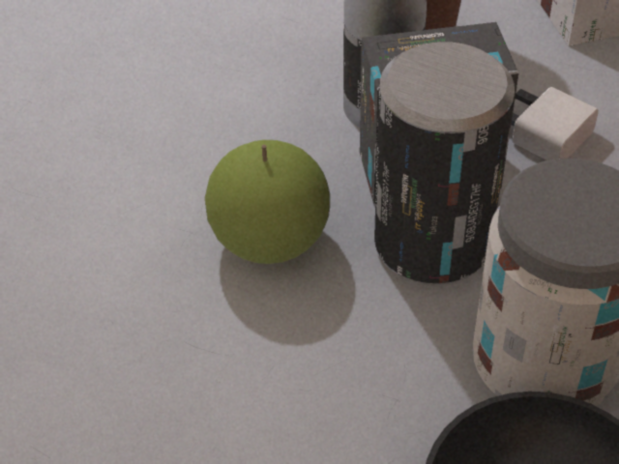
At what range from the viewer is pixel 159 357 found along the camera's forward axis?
60.1 cm

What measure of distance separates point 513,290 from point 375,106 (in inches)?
5.92

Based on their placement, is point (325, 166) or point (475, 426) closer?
point (475, 426)

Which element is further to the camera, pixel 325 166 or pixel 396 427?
pixel 325 166

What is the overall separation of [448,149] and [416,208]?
46 mm

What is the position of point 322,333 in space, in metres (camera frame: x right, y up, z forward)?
(0.007, -0.054, 0.609)

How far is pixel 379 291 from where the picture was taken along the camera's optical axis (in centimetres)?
62.7

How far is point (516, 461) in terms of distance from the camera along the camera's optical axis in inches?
21.56

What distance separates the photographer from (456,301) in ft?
2.040

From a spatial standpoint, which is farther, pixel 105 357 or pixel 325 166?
pixel 325 166

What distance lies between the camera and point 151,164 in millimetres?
697

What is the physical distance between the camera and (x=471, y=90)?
0.553 metres

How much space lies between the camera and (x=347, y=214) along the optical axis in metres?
0.666

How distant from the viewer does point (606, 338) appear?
52.2 cm

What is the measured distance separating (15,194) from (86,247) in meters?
0.064

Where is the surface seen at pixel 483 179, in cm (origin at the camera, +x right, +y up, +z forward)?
(8.7, 2.6, 57.2)

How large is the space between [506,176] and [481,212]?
0.100m

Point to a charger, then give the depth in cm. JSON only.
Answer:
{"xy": [552, 124], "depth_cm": 68.4}
